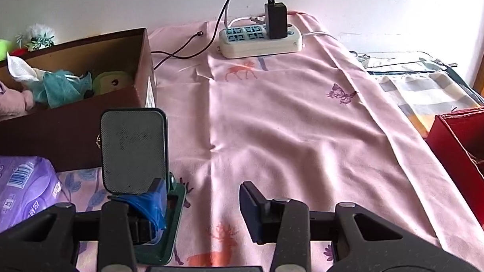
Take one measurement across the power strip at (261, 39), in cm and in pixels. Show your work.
Actual size: about 16.9 cm
Edge pixels: (219, 44), (301, 35)
Size in the image = sqrt((301 - 219)^2 + (44 - 35)^2) = 82 px
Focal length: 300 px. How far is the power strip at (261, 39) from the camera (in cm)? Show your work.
Distance = focal length * actual size / size in the image = 300 * 16.9 / 82 = 61.8 cm
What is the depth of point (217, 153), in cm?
37.2
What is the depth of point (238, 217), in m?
0.30
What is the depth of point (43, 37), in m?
0.68
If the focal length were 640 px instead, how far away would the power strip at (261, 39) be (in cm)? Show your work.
Distance = focal length * actual size / size in the image = 640 * 16.9 / 82 = 131.9 cm
